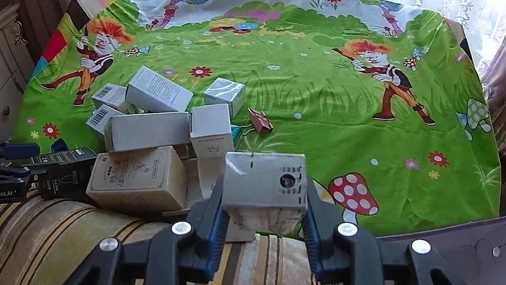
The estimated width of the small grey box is 3cm.
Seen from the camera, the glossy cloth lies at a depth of 39cm.
